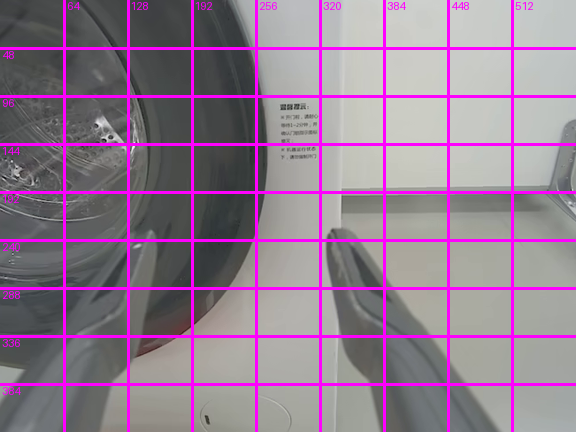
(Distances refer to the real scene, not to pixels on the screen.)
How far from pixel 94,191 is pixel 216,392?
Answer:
26.7 centimetres.
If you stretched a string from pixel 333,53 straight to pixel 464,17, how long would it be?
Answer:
71.8 centimetres.
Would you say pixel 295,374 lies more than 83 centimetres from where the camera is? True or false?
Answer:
False.
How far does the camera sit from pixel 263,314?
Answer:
44.5 centimetres.
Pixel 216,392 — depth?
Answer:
50.0 centimetres.
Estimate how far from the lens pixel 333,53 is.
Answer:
33.2 centimetres.
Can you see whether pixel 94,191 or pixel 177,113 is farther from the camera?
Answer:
Pixel 94,191.
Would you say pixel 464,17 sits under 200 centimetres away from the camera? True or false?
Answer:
True.
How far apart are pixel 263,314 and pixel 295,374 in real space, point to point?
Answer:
9.6 centimetres.
